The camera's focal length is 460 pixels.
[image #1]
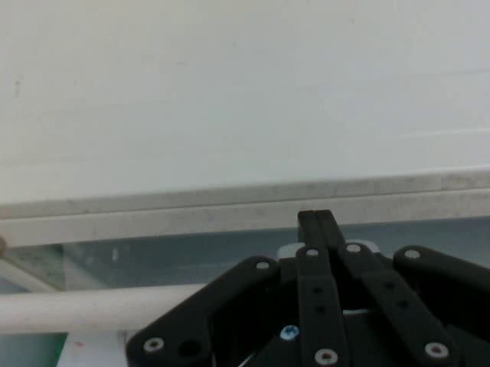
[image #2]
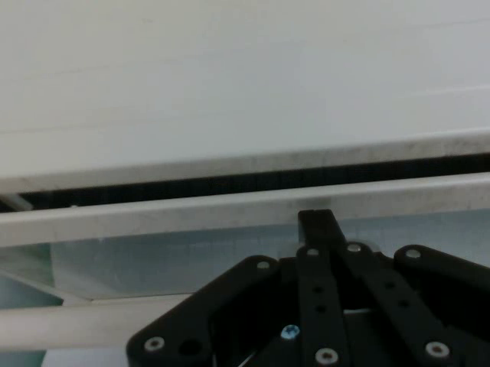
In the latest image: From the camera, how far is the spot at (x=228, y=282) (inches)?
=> Estimated at 5.2 in.
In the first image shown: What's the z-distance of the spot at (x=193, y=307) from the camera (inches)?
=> I'd estimate 4.7 in.
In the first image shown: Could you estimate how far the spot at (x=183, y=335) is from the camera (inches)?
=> Roughly 4.3 in.
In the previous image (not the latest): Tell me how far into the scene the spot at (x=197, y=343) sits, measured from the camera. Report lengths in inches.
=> 4.2 in.
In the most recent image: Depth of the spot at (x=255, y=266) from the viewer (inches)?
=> 5.5 in, roughly.
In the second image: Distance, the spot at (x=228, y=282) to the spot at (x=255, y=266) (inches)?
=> They're about 0.5 in apart.
